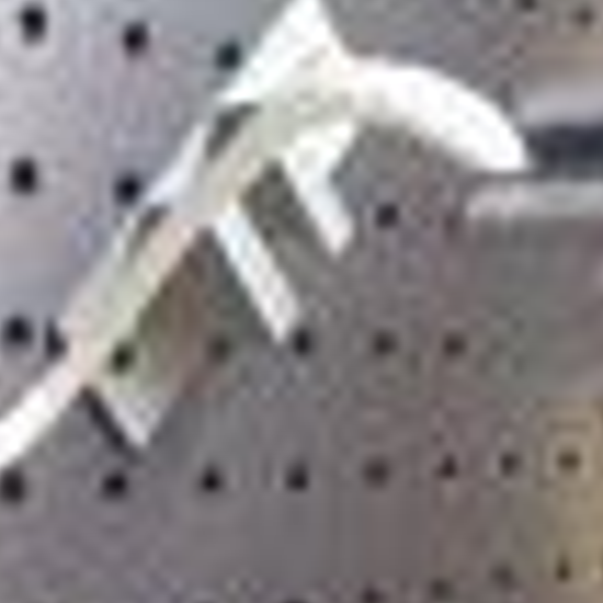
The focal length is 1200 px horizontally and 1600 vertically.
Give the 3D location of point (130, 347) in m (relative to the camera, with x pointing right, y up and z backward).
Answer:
(-0.037, -0.007, -0.257)

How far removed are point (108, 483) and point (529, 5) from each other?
0.160m

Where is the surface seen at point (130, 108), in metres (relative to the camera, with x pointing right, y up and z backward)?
(-0.037, 0.032, -0.258)

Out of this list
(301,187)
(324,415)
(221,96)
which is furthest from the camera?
(324,415)

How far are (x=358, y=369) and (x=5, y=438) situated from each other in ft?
0.326

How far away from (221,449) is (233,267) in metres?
0.046

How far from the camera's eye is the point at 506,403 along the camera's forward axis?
33.2 cm

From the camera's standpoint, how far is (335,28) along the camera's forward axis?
0.291 metres

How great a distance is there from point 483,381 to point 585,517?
5.7 cm

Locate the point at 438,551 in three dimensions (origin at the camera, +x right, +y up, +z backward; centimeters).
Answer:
(3.7, -5.1, -31.8)

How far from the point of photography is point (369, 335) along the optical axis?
0.301 metres

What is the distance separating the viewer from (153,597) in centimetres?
26.6

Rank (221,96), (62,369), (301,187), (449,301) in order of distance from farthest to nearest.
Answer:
(449,301), (221,96), (301,187), (62,369)

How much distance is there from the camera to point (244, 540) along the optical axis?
0.280 meters

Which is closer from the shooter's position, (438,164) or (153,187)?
(153,187)

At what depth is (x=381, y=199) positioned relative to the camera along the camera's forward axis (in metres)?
0.301

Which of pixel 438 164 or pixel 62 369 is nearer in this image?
pixel 62 369

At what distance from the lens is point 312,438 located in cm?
29.1

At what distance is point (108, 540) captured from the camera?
25.9 cm

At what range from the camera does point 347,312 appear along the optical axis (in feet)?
0.971

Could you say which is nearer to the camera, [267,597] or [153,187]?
[153,187]

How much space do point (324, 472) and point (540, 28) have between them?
0.118 metres
